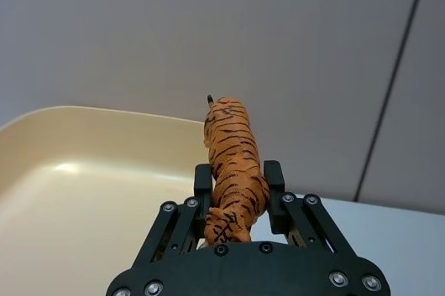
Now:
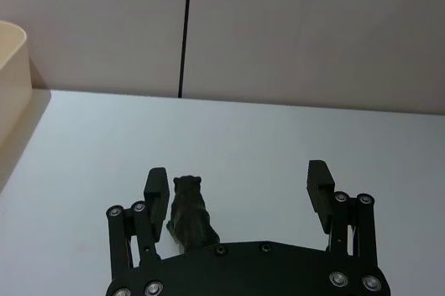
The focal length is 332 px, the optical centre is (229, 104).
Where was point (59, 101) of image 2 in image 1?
hidden
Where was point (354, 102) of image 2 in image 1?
out of view
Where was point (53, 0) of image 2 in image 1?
[254, 108]
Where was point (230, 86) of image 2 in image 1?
[416, 197]
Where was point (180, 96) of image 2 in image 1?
[356, 199]
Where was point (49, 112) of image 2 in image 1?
hidden
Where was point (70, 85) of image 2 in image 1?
hidden
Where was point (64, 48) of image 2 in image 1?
hidden
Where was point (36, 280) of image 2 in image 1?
out of view
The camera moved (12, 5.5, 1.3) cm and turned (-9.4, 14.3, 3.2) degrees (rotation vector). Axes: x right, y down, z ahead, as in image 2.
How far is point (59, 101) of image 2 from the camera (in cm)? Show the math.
In image 1: hidden, so can't triangulate
Depth by eye ≈ 37.6 cm
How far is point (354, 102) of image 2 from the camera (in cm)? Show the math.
In image 1: out of view, so can't triangulate
Depth by eye ≈ 46.5 cm
